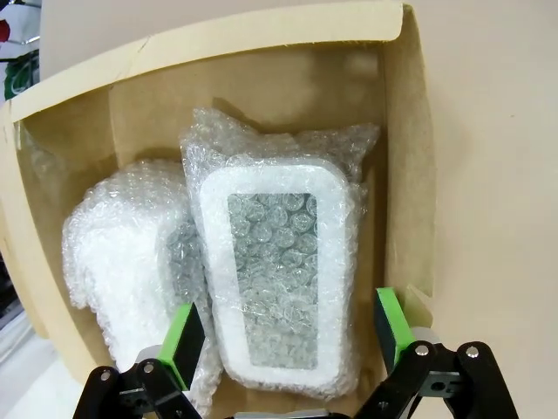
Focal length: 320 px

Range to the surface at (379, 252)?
0.194 m
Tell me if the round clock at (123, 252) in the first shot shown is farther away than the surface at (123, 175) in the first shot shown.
no
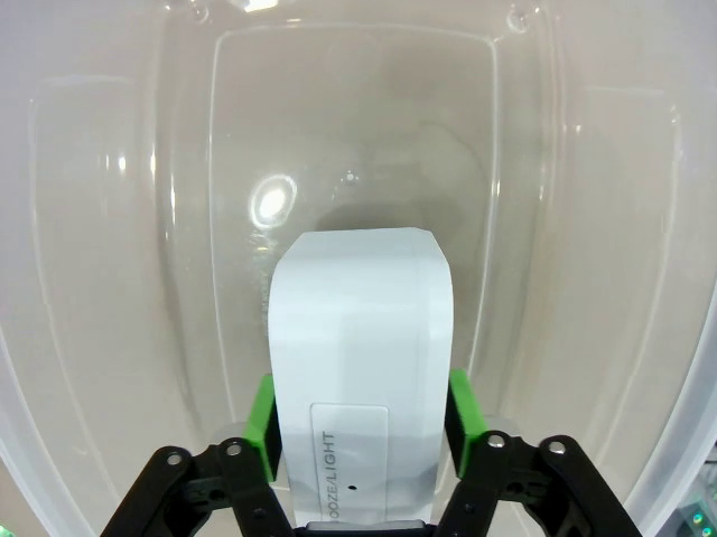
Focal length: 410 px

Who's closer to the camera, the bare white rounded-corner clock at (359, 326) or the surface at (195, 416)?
the bare white rounded-corner clock at (359, 326)
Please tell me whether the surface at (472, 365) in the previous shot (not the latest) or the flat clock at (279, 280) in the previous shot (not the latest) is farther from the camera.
the flat clock at (279, 280) in the previous shot (not the latest)
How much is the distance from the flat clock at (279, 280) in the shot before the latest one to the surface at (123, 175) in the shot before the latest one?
0.102 m
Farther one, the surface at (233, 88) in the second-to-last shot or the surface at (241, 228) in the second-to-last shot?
the surface at (233, 88) in the second-to-last shot
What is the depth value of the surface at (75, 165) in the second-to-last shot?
0.166 m
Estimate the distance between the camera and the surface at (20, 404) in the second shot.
0.209 m
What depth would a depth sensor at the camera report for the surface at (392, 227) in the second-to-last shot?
0.145 m
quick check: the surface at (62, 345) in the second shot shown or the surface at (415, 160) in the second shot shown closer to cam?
the surface at (415, 160) in the second shot shown
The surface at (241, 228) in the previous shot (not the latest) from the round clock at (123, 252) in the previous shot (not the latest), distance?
0.057 m
